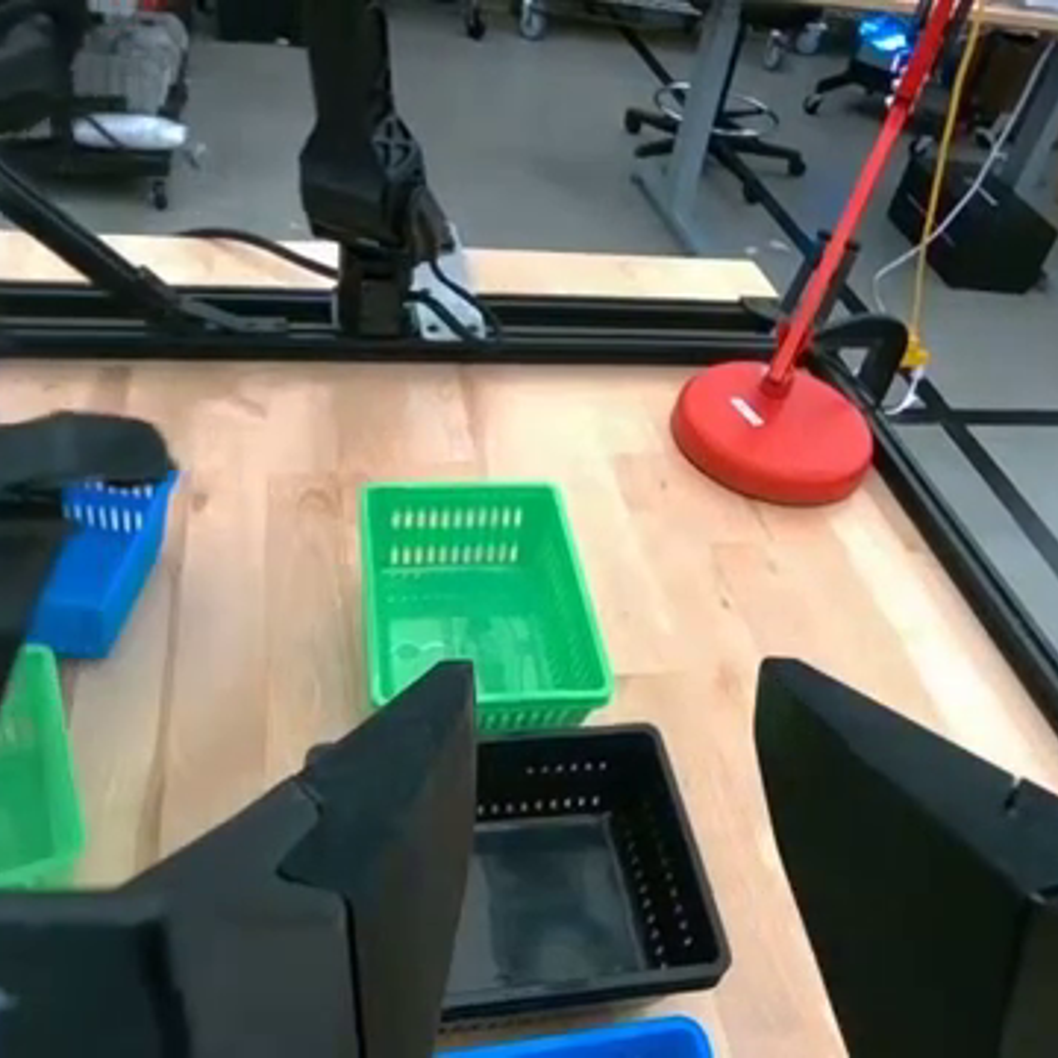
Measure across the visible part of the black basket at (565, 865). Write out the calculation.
Physical span ≈ 11.1 cm
Edge pixels: (547, 732), (588, 1002)
Span in the image = sqrt((588 - 547)^2 + (1002 - 732)^2) = 273 px
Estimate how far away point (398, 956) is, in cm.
6.8
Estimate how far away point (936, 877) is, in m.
0.068
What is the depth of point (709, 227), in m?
2.833
